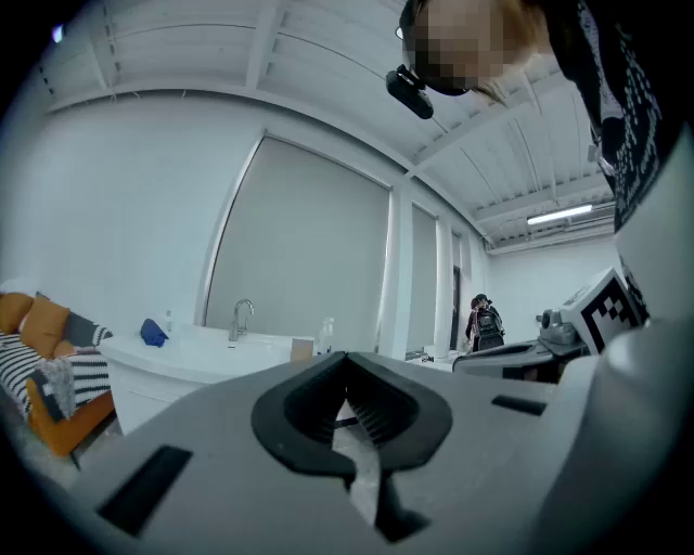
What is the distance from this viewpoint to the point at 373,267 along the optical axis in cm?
165.3

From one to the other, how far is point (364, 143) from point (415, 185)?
2.828 ft

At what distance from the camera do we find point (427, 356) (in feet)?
6.40

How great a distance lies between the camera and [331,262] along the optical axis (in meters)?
1.43

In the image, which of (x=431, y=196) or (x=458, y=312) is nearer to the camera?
(x=431, y=196)

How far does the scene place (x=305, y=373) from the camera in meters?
0.07

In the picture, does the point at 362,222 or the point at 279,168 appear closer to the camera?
the point at 279,168

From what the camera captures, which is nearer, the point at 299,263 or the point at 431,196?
the point at 299,263

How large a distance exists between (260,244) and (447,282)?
231.9 centimetres

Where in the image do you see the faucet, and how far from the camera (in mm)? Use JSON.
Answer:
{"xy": [233, 332], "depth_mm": 815}

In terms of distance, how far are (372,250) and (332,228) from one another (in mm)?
480

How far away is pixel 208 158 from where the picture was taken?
2.739 feet

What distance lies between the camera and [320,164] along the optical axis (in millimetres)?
1456

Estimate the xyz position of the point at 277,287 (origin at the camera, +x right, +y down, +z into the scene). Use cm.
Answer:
(-51.6, 8.9, 119.2)

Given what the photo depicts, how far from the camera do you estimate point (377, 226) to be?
1.73 m

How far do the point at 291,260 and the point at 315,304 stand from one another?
0.40 meters

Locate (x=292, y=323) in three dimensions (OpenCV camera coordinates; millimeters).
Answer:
(-412, 371, 1222)

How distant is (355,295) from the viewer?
152.2 cm
